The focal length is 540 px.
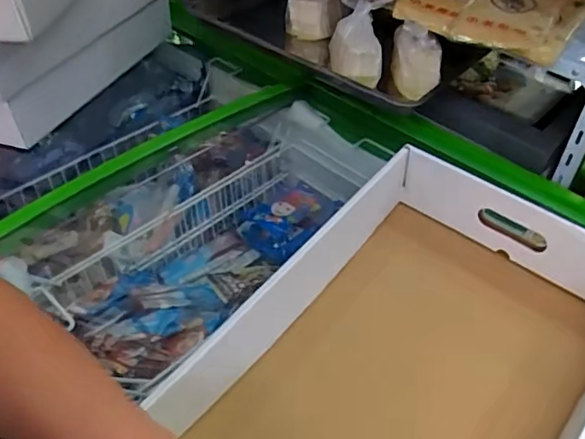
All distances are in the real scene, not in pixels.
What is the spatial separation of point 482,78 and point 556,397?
47.41 inches

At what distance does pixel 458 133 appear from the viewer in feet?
3.241

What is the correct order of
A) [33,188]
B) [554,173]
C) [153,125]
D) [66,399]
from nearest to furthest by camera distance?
[66,399] → [554,173] → [33,188] → [153,125]

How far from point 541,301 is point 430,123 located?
42.9cm

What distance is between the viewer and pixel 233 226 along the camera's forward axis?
3.889ft

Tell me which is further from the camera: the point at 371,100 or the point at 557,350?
the point at 371,100

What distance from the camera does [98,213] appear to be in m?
1.159

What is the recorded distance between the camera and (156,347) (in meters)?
0.899

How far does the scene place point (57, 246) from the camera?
108.6 cm

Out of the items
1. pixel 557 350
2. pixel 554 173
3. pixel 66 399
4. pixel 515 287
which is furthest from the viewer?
pixel 554 173

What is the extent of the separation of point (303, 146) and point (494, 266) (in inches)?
22.50

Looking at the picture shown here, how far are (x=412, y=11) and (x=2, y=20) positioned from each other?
64.5 cm

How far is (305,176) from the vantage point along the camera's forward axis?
3.996 feet

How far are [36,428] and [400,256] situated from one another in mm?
462

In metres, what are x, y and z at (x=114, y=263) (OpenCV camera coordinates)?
(-0.329, 0.080, 1.057)

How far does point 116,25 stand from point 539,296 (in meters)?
0.876

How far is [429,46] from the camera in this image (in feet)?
3.125

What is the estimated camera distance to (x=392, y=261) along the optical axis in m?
0.714

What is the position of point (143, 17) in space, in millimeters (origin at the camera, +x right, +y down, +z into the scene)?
(-297, -413, 1113)

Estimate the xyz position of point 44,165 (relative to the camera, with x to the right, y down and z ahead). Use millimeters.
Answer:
(-502, -115, 1161)

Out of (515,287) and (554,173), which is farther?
(554,173)

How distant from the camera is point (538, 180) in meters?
0.913

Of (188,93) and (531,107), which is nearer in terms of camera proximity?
(531,107)
